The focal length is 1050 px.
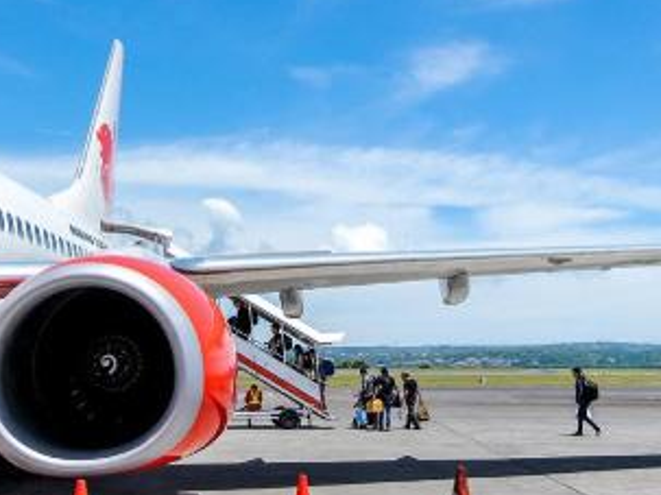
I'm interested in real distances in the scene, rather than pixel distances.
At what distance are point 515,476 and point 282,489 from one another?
3.17 m

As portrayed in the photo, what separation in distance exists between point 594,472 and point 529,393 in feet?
108

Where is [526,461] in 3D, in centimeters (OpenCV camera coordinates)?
(279, 304, 1511)

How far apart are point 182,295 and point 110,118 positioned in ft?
54.4

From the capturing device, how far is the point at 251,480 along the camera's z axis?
12487 millimetres

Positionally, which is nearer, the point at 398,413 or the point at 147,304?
the point at 147,304

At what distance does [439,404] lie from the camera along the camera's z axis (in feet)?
114

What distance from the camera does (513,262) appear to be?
12.0 meters

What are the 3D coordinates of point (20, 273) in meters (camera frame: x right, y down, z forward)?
(-2.68, 0.23, 9.05)

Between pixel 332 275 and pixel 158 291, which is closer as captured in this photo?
pixel 158 291

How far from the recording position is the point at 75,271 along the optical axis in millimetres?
8146

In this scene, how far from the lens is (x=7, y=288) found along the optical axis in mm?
9254

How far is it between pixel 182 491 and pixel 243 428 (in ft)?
38.2

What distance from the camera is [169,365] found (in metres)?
9.39

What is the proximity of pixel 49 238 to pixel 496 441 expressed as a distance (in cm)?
854

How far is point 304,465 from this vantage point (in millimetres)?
14528

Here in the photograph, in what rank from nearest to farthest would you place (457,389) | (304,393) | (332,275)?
1. (332,275)
2. (304,393)
3. (457,389)

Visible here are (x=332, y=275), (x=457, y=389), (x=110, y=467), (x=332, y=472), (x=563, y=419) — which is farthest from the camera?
(x=457, y=389)

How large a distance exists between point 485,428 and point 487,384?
40.2m

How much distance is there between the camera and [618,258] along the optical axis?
12479 mm

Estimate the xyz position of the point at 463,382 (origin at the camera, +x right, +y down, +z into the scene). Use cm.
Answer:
(829, 843, 6604)

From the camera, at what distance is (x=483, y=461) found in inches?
592

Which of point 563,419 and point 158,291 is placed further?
point 563,419
